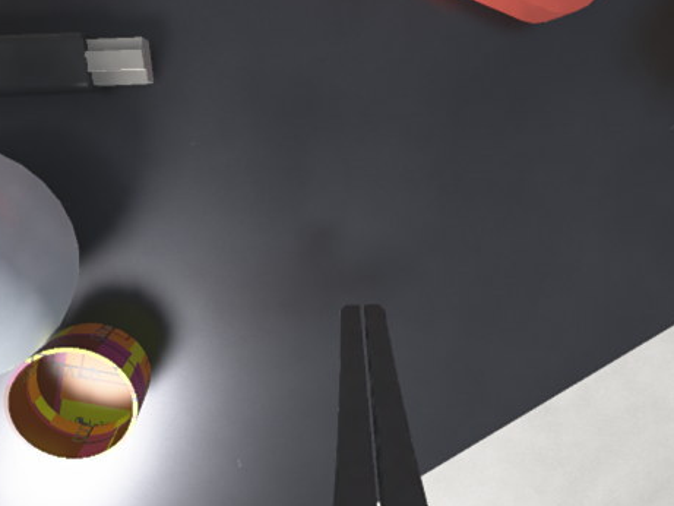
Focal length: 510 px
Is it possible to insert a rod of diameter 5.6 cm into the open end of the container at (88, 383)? no
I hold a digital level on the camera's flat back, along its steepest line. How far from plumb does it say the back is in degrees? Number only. 74
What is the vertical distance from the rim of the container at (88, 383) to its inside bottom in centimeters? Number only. 1.6
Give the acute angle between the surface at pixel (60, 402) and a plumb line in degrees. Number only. 89
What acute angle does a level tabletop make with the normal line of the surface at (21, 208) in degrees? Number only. 14
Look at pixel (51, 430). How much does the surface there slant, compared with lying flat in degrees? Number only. 88
